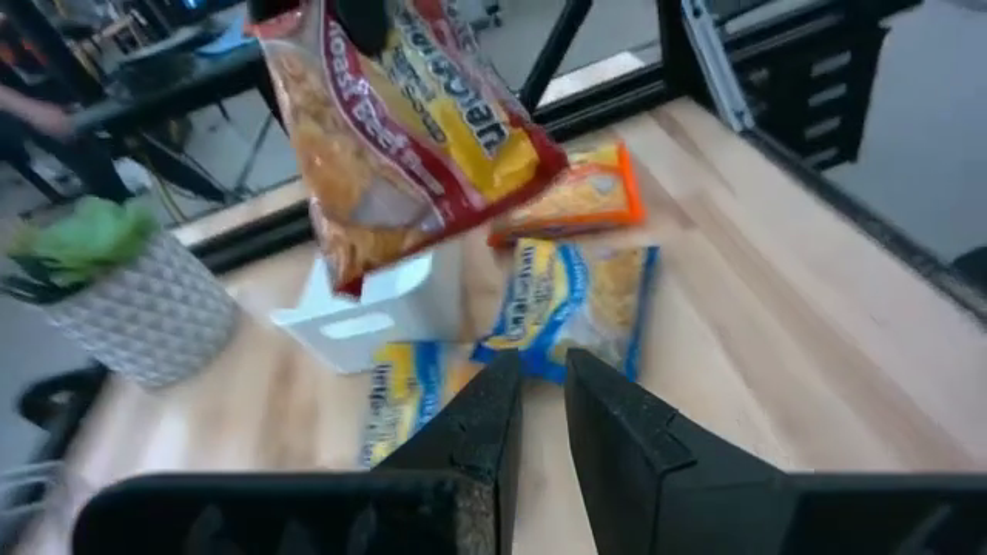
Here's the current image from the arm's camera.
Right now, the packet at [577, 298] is 25.8 centimetres from the gripper tips.
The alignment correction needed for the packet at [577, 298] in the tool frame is 4.7 centimetres right and 7.9 centimetres down.
